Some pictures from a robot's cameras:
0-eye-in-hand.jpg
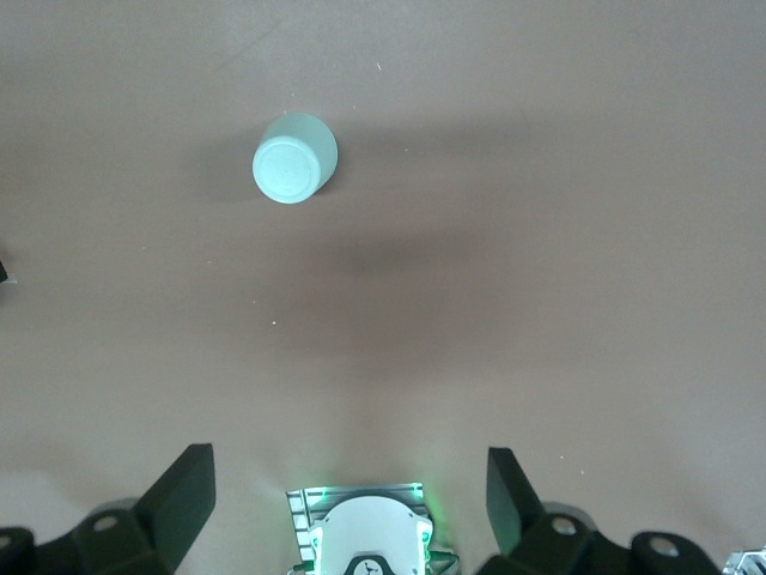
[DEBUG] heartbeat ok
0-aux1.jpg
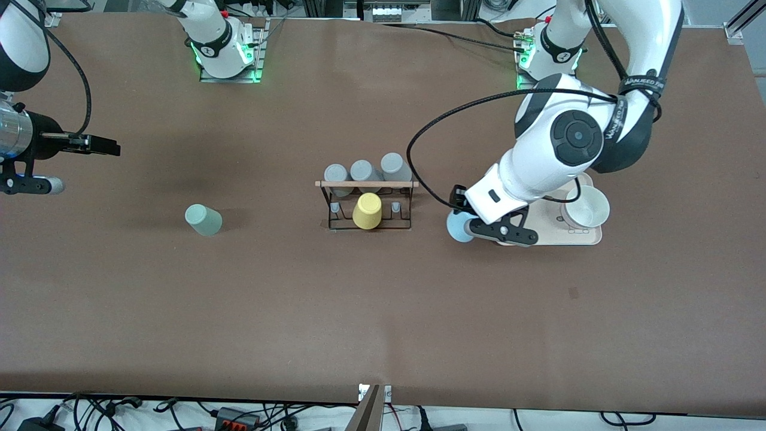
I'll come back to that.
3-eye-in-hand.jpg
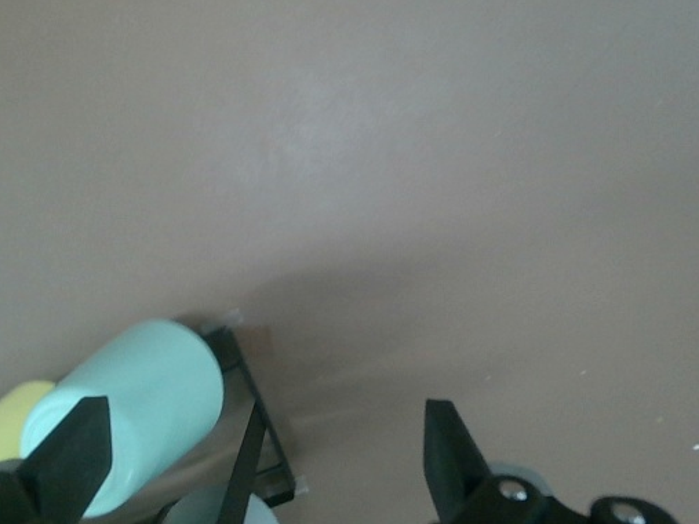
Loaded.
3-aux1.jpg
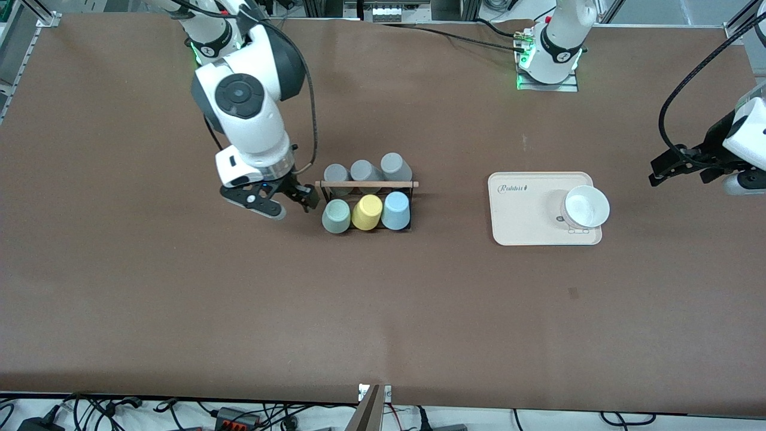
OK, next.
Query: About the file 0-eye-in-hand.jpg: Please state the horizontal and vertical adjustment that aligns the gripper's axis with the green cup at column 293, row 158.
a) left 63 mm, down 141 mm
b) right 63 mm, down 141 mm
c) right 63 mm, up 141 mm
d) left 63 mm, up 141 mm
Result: d
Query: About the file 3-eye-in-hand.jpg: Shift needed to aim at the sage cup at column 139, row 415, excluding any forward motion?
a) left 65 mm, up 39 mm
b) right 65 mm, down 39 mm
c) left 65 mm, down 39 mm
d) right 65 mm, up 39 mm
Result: c
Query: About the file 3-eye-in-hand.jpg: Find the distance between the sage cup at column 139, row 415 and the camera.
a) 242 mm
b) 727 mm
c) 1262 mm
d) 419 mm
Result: a
